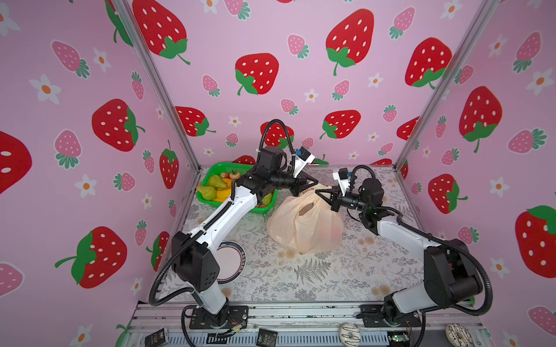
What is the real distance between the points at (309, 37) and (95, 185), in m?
0.86
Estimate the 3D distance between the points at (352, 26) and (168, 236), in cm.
115.6
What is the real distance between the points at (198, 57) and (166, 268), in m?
0.81
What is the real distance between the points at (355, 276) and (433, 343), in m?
0.31
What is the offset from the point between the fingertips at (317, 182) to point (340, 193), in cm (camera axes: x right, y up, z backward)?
7.9, -3.7, 0.2
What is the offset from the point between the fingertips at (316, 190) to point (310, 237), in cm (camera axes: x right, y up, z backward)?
-1.8, -18.3, -2.1
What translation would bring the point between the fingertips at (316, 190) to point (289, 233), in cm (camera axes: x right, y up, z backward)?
-10.0, -16.6, -2.4
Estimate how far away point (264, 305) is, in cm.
79.0
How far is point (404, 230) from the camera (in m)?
0.56
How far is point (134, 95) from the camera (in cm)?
77.6
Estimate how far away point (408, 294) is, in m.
0.59
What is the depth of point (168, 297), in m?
0.45
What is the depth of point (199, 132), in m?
1.10
